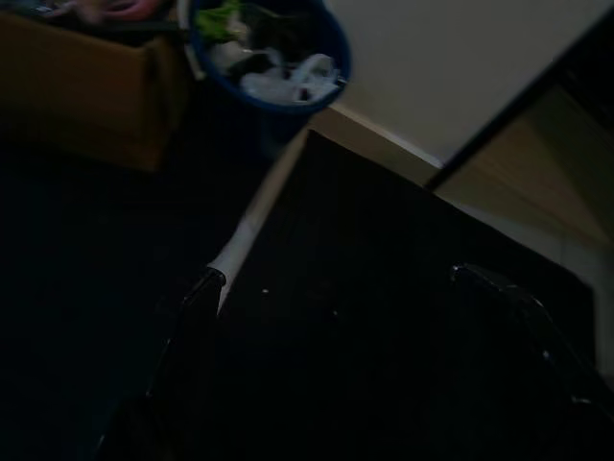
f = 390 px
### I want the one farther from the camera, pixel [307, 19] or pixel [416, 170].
Pixel [416, 170]

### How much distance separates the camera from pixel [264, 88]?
0.663m

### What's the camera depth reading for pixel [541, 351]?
0.073m

